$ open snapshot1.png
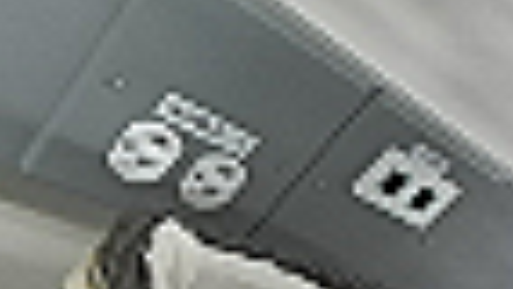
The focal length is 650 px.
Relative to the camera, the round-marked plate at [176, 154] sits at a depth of 31.5 cm.
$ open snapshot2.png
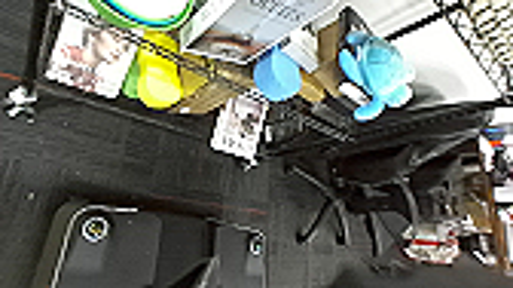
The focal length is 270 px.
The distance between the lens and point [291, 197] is 78.0 cm.
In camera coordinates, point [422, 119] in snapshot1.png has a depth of 35.7 cm.
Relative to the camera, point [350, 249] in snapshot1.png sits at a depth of 39.7 cm.
